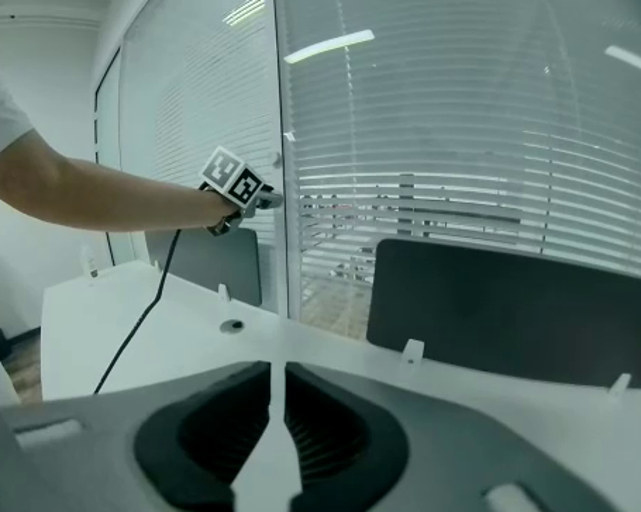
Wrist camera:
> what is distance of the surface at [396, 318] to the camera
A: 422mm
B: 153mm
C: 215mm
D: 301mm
A
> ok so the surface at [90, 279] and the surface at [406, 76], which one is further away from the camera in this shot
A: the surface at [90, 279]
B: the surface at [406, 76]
A
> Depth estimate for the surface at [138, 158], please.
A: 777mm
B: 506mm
A
